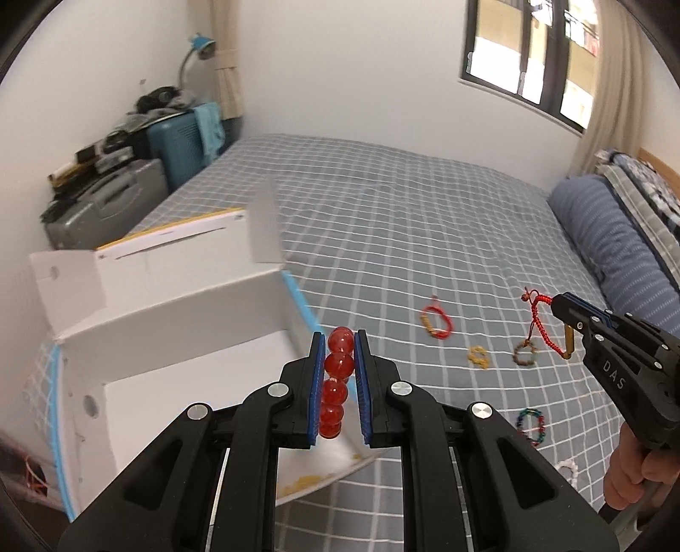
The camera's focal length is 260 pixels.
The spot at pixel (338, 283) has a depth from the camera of 48.1 centimeters.
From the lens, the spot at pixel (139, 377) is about 28.0 centimeters away.
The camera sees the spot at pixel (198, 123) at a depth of 77.8 centimeters.
